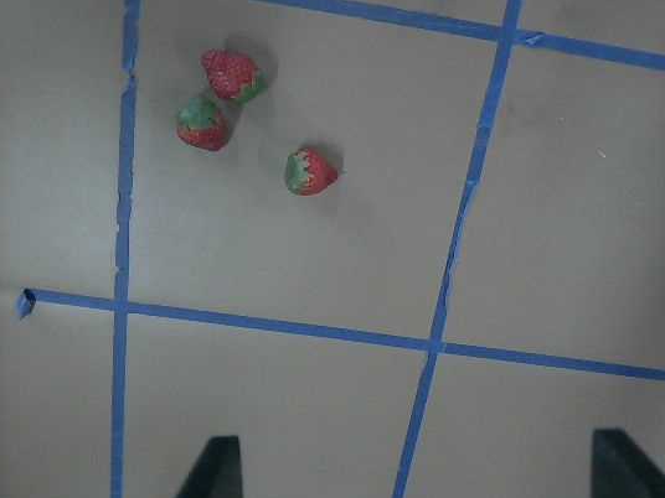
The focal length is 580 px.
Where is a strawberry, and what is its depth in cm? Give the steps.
Position in the image: (233, 74)
Edges: (222, 51), (246, 100)
Span in the image = √((246 − 222)² + (100 − 51)²) = 55 px
Actual span ≈ 3.2 cm
Distance = focal length × actual span / span in the image = 580 × 3.2 / 55 = 33.7 cm
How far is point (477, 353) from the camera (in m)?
0.459
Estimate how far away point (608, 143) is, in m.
0.406
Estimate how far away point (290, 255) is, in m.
0.427
